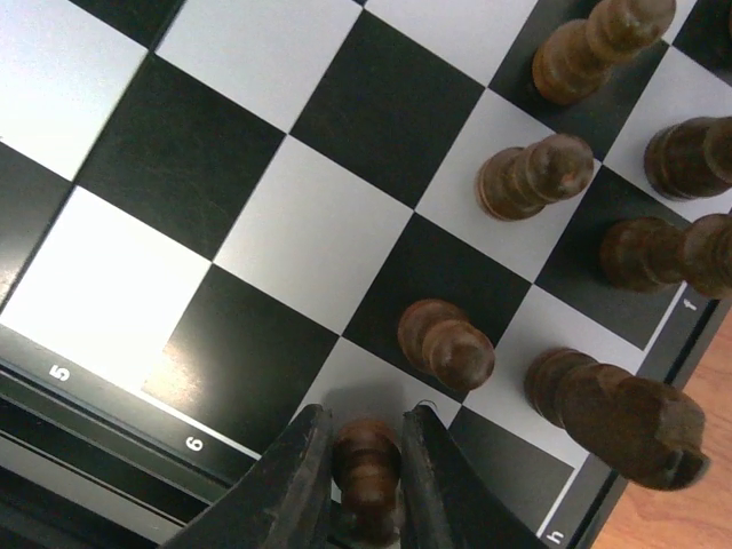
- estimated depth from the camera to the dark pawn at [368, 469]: 3 in.
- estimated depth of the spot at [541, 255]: 4 in.
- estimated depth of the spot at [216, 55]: 4 in.
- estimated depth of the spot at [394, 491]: 3 in.
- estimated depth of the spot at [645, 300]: 4 in.
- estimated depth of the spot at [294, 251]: 4 in.
